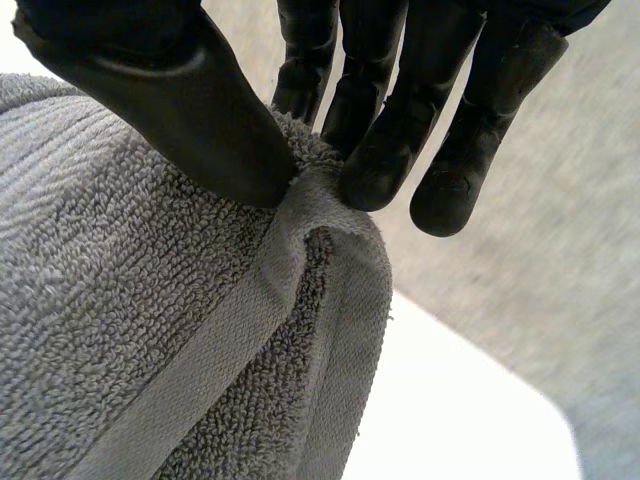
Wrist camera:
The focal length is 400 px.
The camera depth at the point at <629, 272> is 56.0 cm.
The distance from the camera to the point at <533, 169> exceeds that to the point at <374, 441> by 18.8 cm.
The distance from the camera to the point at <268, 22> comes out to 71.4 cm.
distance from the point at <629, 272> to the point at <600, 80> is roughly 27.3 cm
